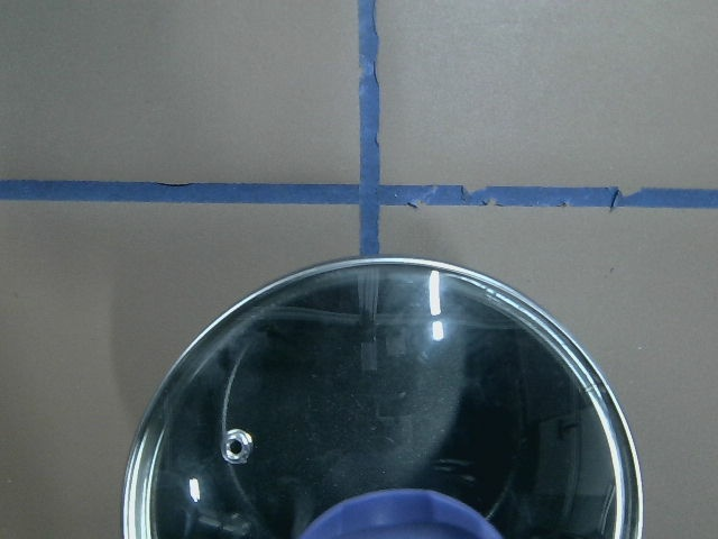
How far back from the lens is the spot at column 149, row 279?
The depth is 26 cm.
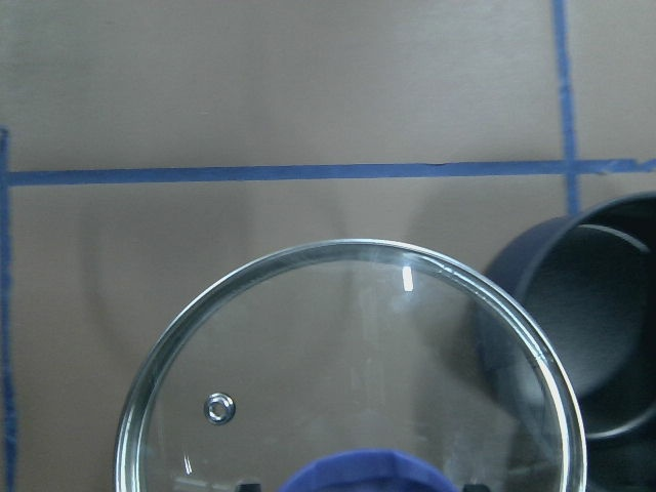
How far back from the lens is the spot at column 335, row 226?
The depth is 34 cm.
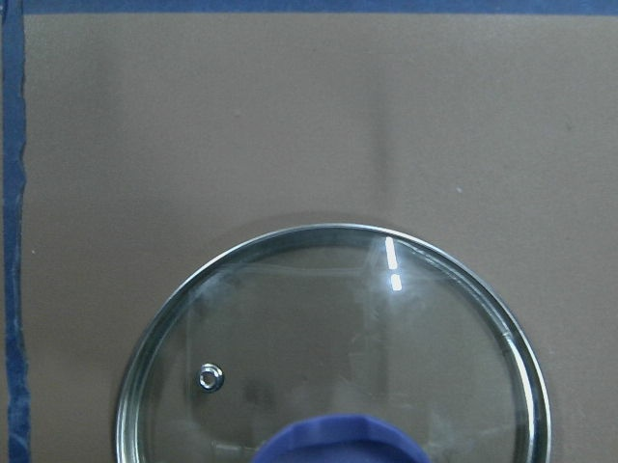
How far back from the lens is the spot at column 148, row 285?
The depth is 19 cm.
